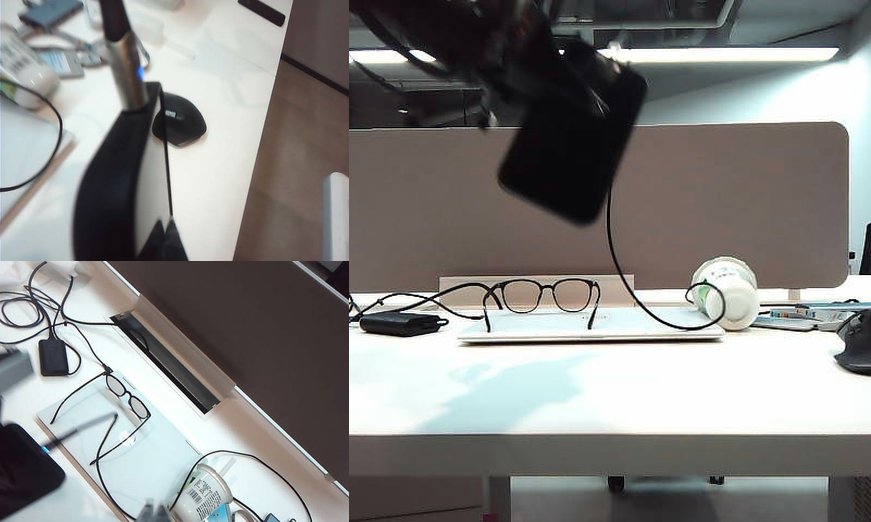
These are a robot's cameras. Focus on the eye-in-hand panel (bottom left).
Tell me how far into the scene the spot at pixel (272, 504) sits, measured from the camera. Answer in inches. Format: JSON
Answer:
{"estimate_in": 25.4}
the spot at pixel (325, 392) or the spot at pixel (219, 322) nearer to camera
Format: JSON
Answer:
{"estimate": "spot at pixel (325, 392)"}
Checking: how far is the spot at pixel (0, 292) from my camera right now, in inches? Format: JSON
Answer:
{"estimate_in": 29.3}
What's the depth of the spot at pixel (237, 354) in this frame, in inches? Format: JSON
Answer:
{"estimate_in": 29.3}
Distance of the spot at pixel (221, 272) from the lens, in inches? Format: JSON
Answer:
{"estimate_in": 26.5}
depth from camera for the spot at pixel (342, 433)
Answer in inches. Format: JSON
Answer:
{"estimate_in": 25.4}
